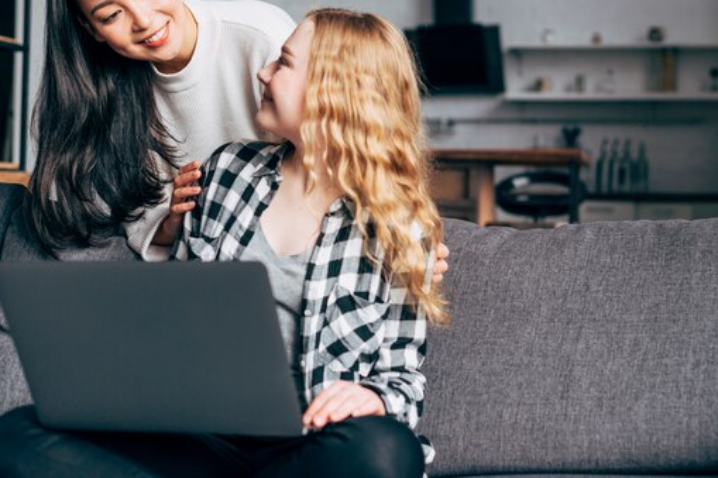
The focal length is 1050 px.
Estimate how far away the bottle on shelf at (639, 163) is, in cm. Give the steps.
Endpoints: (640, 141), (639, 192)
True span ≈ 37.3 cm
Span in the image = √((640 − 639)² + (192 − 141)²) = 51 px
Distance = focal length × true span / span in the image = 1050 × 37.3 / 51 = 767.9 cm
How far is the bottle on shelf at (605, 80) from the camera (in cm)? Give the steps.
Endpoints: (607, 68), (607, 93)
True span ≈ 19.3 cm
Span in the image = 93 − 68 = 25 px
Distance = focal length × true span / span in the image = 1050 × 19.3 / 25 = 810.6 cm
